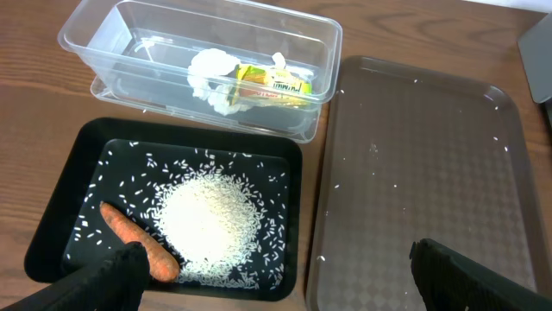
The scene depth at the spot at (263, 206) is 35.6 cm.
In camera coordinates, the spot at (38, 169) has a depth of 35.5 cm.
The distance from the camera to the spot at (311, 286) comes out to 32.2 cm.
